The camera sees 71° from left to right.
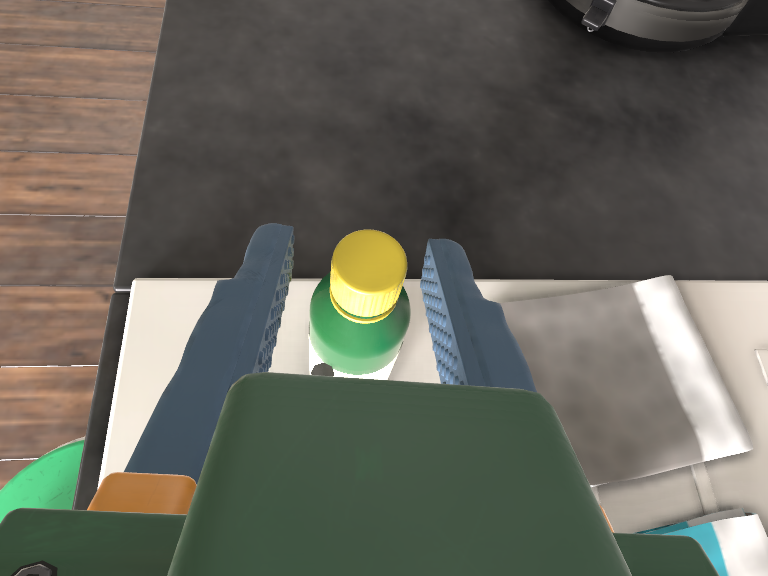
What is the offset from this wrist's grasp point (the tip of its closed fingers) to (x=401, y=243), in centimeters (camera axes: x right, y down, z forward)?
(1.8, -1.6, 14.9)

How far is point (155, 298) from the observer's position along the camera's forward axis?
27.6cm

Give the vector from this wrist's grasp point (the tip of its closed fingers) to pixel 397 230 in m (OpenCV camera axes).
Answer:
(0.016, -0.024, 0.152)

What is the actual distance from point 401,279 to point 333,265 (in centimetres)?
2.0

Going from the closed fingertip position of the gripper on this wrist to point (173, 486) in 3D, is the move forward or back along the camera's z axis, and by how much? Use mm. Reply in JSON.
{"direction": "back", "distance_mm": 96}

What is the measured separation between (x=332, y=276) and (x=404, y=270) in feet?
0.069

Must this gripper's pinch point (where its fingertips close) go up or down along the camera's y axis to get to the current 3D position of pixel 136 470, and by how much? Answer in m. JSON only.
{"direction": "down", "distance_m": 0.036}

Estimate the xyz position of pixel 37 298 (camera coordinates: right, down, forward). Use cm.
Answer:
(-78.4, 2.4, 120.9)

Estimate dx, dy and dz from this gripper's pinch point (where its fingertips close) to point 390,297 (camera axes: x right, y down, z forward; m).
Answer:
(0.010, 0.013, -0.013)

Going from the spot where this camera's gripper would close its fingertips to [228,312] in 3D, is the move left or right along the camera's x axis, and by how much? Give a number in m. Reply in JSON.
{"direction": "left", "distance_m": 0.026}

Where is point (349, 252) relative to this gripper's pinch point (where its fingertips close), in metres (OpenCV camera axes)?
(-0.002, 0.000, -0.015)

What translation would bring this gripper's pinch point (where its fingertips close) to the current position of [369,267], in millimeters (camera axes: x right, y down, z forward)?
(4, 4, -16)

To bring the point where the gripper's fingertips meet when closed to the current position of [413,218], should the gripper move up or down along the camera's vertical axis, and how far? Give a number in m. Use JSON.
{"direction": "up", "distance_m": 0.032}

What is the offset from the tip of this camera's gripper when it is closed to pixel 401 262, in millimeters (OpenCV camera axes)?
(13, 3, -15)

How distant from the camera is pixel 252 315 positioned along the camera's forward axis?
116mm

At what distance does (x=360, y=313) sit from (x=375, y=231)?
2.5cm

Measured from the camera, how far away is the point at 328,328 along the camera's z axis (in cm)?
17.2

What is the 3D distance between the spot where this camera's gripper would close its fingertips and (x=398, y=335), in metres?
0.030

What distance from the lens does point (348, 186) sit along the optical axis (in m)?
0.330

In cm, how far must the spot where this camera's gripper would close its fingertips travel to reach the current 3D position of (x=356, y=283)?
2.1
